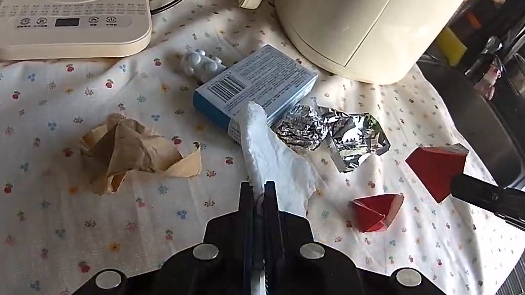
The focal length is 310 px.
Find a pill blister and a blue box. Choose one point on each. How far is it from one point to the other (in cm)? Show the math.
Pill blister: pixel (202, 63), depth ~ 28.7 cm
Blue box: pixel (255, 85), depth ~ 27.7 cm
Difference across the image ~ 5.4 cm
Depth difference = 28.7 - 27.7 = 1.0 cm
Total distance = sqrt(difference across the image**2 + depth difference**2) = sqrt(5.4**2 + 1.0**2) = 5.5 cm
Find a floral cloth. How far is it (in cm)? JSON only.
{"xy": [27, 194], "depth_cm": 17.0}
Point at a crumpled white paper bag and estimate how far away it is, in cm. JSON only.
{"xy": [273, 161], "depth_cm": 14.3}
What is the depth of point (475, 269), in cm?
26.0
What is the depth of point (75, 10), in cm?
26.4
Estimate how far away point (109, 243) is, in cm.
17.7
